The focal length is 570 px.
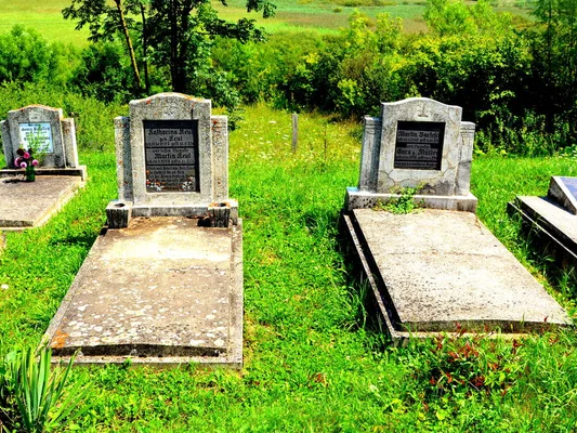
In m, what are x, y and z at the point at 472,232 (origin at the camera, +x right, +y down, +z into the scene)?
(2.03, 0.17, 6.31)

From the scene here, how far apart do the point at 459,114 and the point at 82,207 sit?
202 inches

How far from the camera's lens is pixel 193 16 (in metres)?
12.9

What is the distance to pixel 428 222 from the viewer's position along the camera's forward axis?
6.56 m

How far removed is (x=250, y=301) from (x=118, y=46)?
1524 cm

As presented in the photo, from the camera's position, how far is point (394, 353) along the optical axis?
4.34 m

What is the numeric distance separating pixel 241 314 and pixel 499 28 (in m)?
21.3

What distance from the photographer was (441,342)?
4.16m

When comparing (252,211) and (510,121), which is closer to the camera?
(252,211)

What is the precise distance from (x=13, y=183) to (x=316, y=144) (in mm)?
8395

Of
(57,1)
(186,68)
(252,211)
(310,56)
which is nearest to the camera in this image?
(252,211)

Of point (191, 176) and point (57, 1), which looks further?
point (57, 1)

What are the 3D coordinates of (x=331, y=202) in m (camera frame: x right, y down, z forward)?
(0.61, -0.19, 7.96)

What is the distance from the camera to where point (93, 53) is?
732 inches

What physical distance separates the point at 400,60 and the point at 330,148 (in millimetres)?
5979

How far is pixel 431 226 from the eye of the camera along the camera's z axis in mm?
6420

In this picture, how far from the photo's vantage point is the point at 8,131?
28.9 ft

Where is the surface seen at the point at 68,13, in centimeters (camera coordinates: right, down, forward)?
(-504, -465, 1300)

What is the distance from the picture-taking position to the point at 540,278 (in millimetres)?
6074

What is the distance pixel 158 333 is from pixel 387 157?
3.85 meters

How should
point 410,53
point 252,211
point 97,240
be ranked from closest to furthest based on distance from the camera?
point 97,240
point 252,211
point 410,53

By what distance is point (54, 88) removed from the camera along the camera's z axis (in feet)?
57.7

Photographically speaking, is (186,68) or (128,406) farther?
(186,68)
